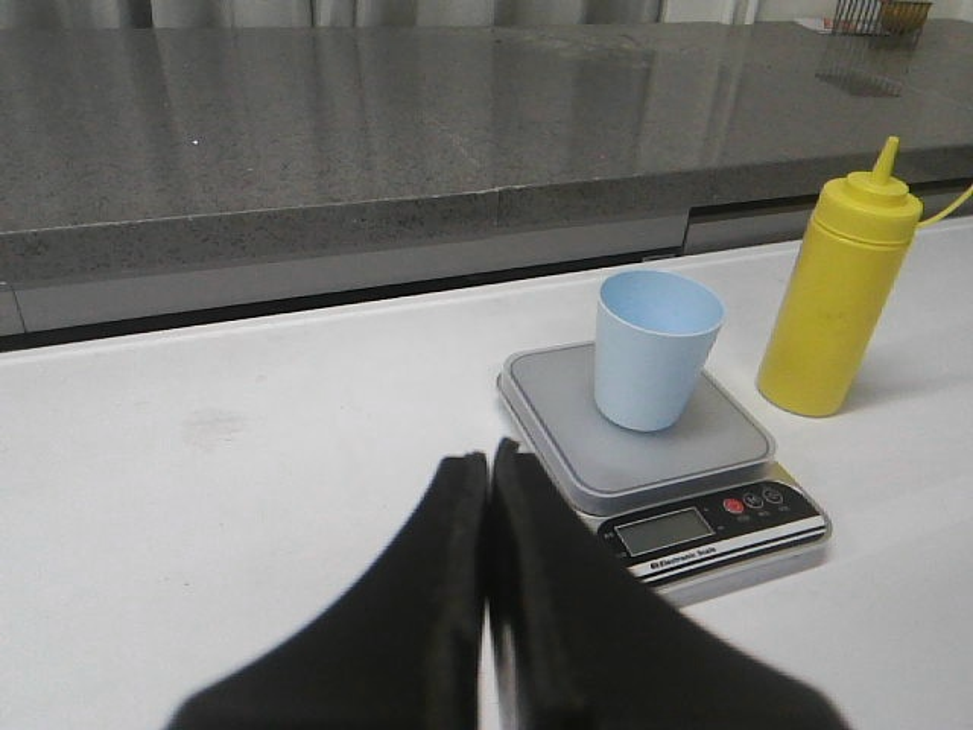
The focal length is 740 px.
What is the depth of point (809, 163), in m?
0.752
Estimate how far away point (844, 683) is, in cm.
37.7
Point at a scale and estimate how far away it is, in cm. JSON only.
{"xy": [690, 502], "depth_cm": 44.7}
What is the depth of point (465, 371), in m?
0.575
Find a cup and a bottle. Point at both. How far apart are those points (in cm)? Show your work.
Cup: pixel (660, 320), depth ≈ 48.2 cm
Bottle: pixel (867, 213), depth ≈ 46.2 cm
Gap across the image ≈ 13.8 cm
Depth gap = 48.2 - 46.2 = 2.0 cm
Straight-line distance = sqrt(gap across the image^2 + depth gap^2) = sqrt(13.8^2 + 2.0^2) = 13.9 cm
